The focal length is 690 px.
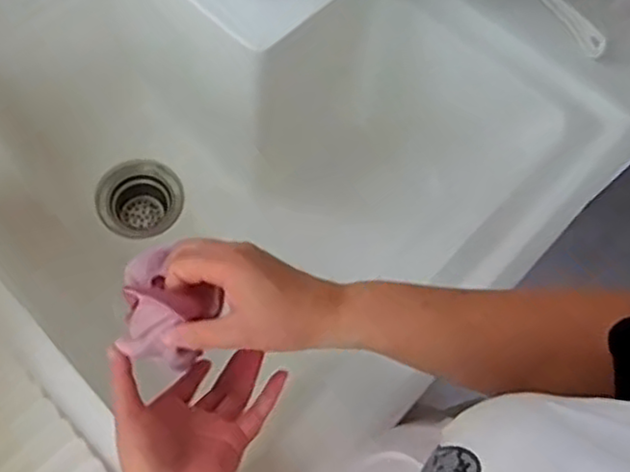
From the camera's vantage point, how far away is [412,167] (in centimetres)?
93.1

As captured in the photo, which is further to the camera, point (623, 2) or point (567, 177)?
point (623, 2)

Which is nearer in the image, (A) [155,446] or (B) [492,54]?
(A) [155,446]

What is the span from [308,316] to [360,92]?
1.687 ft

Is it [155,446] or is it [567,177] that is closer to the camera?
[155,446]

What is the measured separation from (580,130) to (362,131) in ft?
0.899

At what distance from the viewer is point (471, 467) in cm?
32.6

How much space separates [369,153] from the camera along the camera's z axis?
0.945m

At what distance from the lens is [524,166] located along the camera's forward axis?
85.1cm

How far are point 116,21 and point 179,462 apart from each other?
0.578 meters

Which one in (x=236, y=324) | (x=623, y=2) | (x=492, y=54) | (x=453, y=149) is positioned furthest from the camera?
(x=623, y=2)

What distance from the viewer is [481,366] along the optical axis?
17.90 inches

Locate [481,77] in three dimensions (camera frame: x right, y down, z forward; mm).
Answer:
(193, -187, 816)

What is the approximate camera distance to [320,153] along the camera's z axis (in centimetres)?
96.1

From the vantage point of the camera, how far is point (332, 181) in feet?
3.172

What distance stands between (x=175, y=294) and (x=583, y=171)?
53.8 centimetres

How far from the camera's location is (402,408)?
1.970ft

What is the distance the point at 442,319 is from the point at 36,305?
381 millimetres

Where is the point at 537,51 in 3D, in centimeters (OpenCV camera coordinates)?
(24.3, -20.5, 77.2)

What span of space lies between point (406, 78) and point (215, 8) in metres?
0.278

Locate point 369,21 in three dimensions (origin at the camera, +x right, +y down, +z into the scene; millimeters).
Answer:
(67, -269, 852)

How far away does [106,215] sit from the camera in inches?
34.00

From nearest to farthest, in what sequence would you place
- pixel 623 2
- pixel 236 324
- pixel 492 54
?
pixel 236 324
pixel 492 54
pixel 623 2
